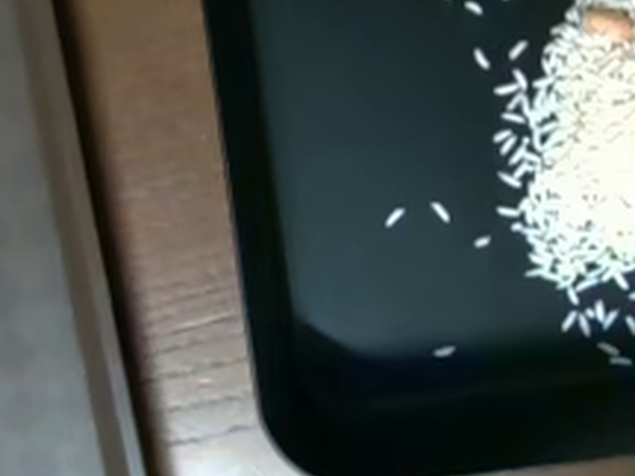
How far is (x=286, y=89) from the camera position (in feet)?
0.891

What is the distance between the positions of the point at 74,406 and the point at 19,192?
65 millimetres

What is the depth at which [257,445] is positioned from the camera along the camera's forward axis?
0.284 metres

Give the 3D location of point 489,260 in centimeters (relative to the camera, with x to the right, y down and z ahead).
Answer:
(4.9, 0.6, 27.6)

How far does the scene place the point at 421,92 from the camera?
271mm

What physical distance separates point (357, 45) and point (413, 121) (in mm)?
27

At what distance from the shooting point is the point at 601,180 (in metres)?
0.272

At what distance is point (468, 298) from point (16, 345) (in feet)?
0.435

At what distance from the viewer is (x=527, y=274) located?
27.6cm

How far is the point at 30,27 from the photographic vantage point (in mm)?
270

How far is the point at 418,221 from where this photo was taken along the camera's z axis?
275mm

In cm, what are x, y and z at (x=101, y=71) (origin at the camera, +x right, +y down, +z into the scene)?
(-6.3, -4.8, 27.3)

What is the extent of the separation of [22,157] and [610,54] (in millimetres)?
170

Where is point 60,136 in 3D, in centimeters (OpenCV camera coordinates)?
(-7.4, -2.9, 27.3)

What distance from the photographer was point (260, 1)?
0.883ft

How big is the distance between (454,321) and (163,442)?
0.303ft

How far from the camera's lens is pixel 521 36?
0.270 m

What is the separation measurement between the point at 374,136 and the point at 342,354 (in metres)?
0.063
